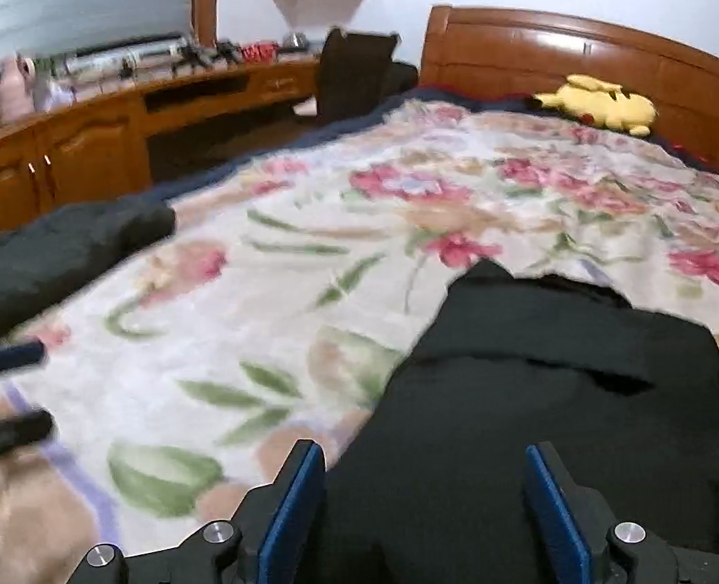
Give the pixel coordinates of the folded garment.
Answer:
[640, 446]

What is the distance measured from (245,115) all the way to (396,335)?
1.599 meters

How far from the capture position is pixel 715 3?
993 millimetres

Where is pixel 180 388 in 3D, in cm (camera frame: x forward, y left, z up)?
(27.3, 12.4, -6.3)

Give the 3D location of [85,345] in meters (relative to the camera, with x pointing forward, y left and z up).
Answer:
(0.313, 0.235, -0.041)

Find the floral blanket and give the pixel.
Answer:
(303, 298)

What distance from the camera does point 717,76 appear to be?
1103 mm

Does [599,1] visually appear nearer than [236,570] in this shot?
No

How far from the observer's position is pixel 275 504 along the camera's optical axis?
0.082m

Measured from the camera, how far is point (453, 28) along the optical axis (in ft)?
5.131

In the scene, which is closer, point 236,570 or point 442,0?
point 236,570

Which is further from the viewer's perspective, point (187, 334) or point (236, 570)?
point (187, 334)

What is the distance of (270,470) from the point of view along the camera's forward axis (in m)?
0.215

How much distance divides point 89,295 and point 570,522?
459mm

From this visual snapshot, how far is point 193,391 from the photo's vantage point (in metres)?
0.272

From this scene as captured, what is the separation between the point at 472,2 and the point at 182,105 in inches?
48.69

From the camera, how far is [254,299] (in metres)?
0.383

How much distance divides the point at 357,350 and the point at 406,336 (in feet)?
0.134

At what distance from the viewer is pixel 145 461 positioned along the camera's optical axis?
0.704 ft
